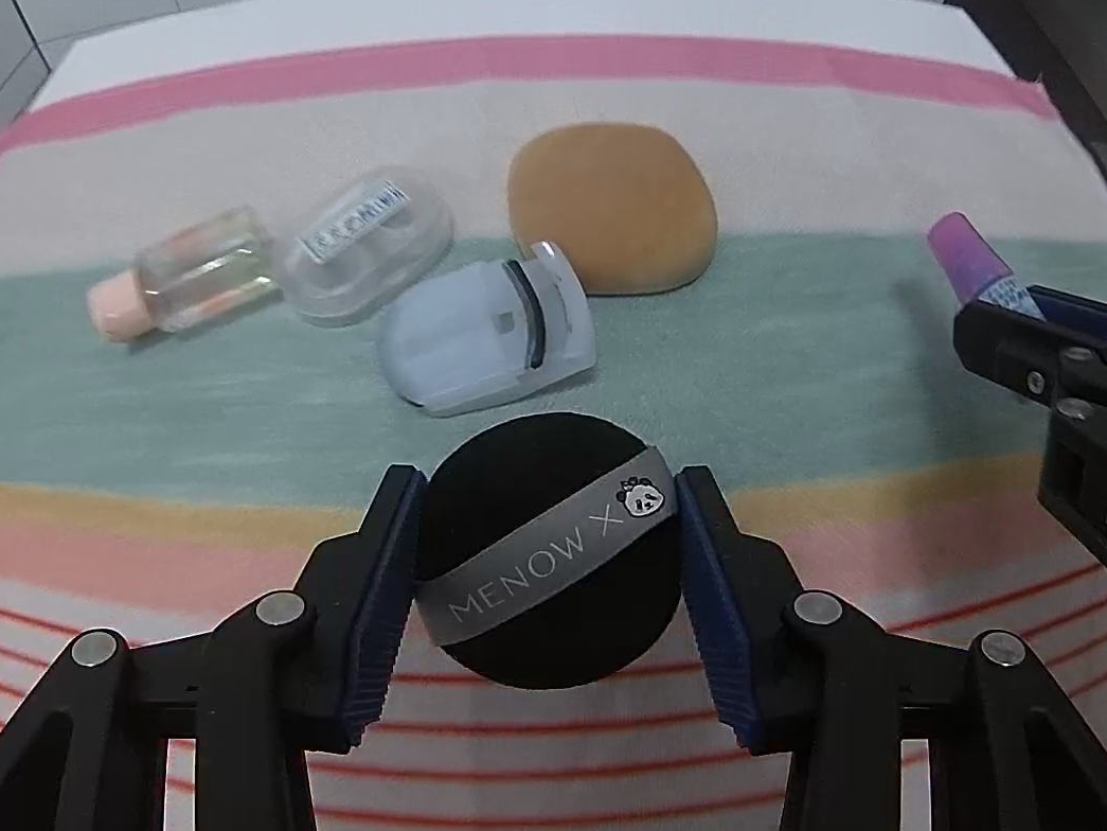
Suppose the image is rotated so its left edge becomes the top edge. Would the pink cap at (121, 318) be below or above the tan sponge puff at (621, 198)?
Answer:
above
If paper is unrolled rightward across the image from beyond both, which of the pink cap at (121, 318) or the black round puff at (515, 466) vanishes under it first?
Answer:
the pink cap
